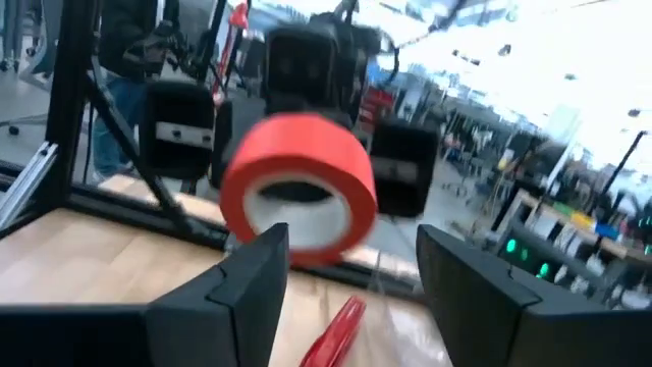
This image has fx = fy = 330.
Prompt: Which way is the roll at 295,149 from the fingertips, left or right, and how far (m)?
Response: 0.02 m to the left

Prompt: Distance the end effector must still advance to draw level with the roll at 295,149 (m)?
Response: approx. 0.02 m

